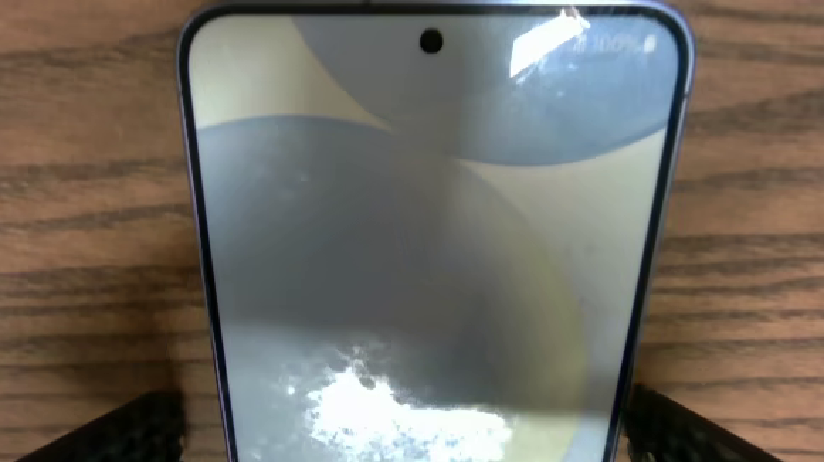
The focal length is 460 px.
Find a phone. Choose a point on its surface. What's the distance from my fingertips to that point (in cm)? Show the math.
Where the fingertips would meet: at (387, 418), depth: about 9.5 cm
Phone: at (434, 142), depth: about 7.1 cm
Forward = object depth - fingertip depth = 7.1 - 9.5 = -2.4 cm
Right of the fingertips: about 0.7 cm
Down from the fingertips: about -5.1 cm
Straight-line distance = sqrt(forward^2 + right^2 + down^2) = sqrt((-2.4)^2 + 0.7^2 + (-5.1)^2) = 5.7 cm
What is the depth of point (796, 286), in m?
0.087
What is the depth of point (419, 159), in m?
0.072
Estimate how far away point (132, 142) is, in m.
0.079
